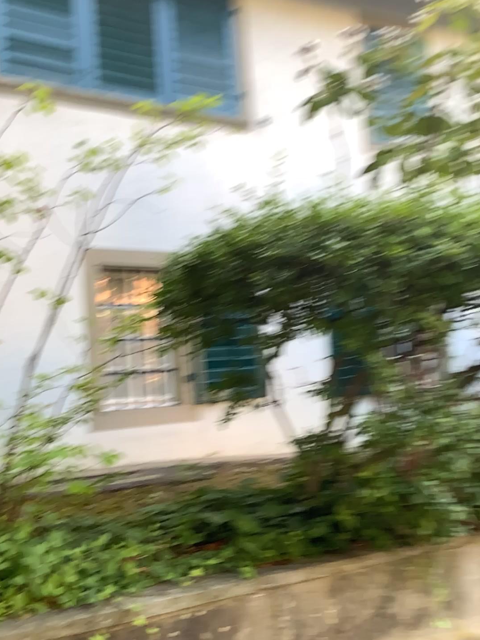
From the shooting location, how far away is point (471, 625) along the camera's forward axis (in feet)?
11.0

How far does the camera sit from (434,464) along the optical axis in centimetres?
284

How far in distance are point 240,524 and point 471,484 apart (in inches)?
39.3

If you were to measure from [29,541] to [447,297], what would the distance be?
1849mm

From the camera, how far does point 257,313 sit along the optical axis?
2.85m

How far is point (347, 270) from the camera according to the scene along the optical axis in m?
2.54

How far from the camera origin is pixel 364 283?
2534 millimetres

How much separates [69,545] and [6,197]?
4.52 feet

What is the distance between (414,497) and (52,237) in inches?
72.9

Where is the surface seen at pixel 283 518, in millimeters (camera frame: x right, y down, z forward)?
(199, 898, 3204)

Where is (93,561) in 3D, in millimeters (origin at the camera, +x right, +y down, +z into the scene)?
(-556, 914, 2685)

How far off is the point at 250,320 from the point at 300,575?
105cm

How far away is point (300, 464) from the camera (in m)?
3.12

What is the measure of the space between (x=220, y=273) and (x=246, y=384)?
0.82m

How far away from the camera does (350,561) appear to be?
3013 millimetres

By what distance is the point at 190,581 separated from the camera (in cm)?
268

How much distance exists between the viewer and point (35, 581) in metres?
2.48

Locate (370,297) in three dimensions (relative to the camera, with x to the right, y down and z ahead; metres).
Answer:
(0.47, -0.08, 2.55)
